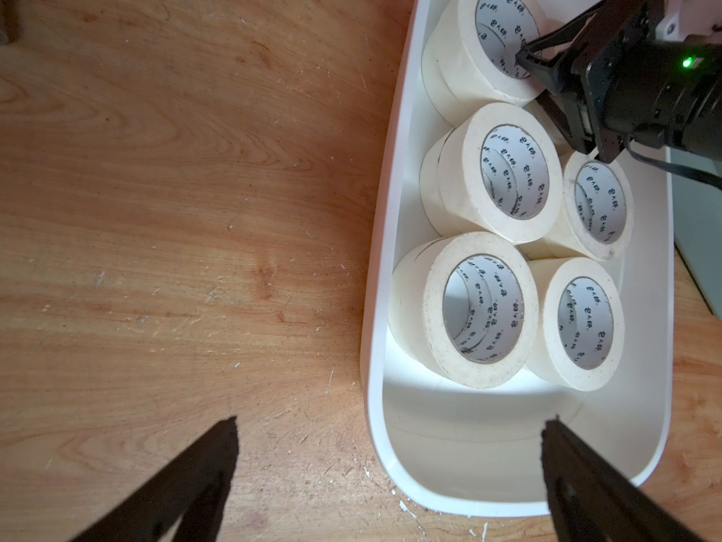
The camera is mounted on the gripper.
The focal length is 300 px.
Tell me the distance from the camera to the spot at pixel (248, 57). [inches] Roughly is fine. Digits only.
10

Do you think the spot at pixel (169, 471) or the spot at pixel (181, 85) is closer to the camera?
spot at pixel (169, 471)

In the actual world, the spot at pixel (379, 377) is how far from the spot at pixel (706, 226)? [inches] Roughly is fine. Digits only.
21

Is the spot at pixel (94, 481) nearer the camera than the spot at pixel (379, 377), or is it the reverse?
spot at pixel (379, 377)

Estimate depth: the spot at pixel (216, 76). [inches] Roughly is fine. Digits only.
10

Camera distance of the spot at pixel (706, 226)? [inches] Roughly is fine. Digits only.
15

